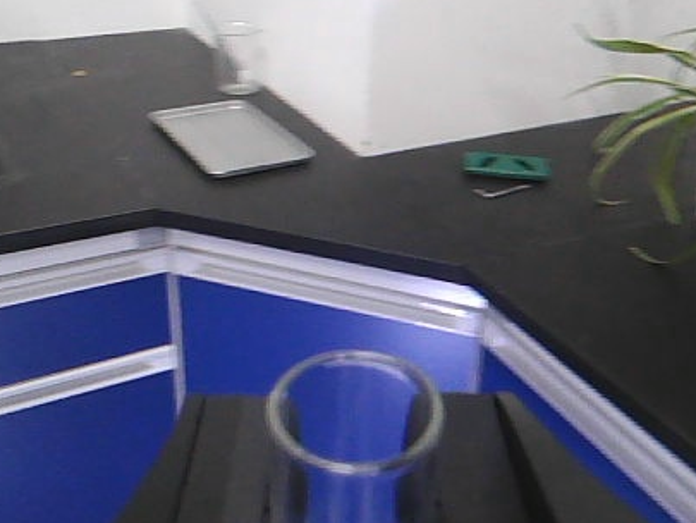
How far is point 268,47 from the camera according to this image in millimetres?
1331

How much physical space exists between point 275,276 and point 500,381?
0.28 m

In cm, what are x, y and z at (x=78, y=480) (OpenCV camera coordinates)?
(-35.5, 28.8, 113.4)

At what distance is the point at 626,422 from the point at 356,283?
34.5 cm

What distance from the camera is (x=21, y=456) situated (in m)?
1.07

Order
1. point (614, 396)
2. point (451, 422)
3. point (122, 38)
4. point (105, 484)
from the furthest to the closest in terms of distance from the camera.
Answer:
1. point (122, 38)
2. point (105, 484)
3. point (614, 396)
4. point (451, 422)

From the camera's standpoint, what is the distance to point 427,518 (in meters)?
0.09

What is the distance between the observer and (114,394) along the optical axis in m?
1.10

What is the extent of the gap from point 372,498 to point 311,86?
117.0 cm

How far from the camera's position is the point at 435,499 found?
94 millimetres

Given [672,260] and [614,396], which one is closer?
[614,396]

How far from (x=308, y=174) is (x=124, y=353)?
12.79 inches

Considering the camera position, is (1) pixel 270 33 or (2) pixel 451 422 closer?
(2) pixel 451 422

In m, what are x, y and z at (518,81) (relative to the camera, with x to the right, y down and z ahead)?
(0.241, -0.255, 1.197)

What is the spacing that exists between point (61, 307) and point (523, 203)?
0.56m

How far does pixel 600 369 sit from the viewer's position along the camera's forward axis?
29.32 inches

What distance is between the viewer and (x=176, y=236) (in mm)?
1019

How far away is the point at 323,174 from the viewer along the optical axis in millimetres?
1077

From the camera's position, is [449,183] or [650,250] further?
[449,183]

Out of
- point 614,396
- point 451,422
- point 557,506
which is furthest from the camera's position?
point 614,396

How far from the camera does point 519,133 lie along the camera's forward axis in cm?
122.8

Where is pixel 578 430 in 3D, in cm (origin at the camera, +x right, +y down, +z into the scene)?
(22.4, 16.4, 83.5)

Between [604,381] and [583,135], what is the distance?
22.95 inches
